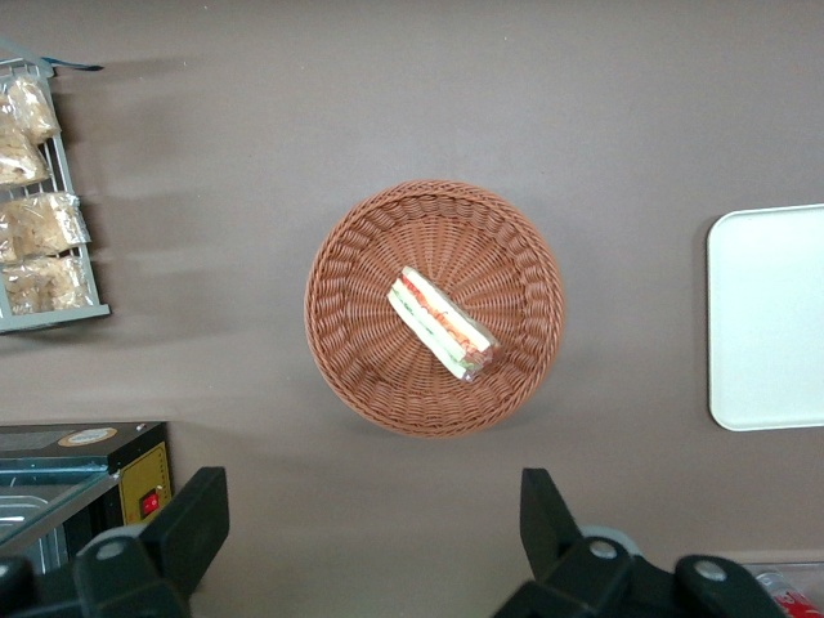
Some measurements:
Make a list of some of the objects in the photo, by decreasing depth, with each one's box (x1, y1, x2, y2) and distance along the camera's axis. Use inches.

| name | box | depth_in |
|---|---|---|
| gray metal rack | [0, 37, 111, 333] | 24.2 |
| packaged bread | [3, 256, 94, 315] | 23.8 |
| packaged bread | [6, 192, 90, 256] | 23.7 |
| brown wicker basket | [305, 180, 564, 438] | 23.5 |
| packaged bread | [0, 205, 19, 264] | 23.3 |
| white tray | [708, 205, 824, 431] | 23.2 |
| packaged bread | [6, 75, 61, 144] | 22.7 |
| packaged bread | [388, 267, 500, 382] | 20.9 |
| black toaster oven | [0, 422, 173, 573] | 20.9 |

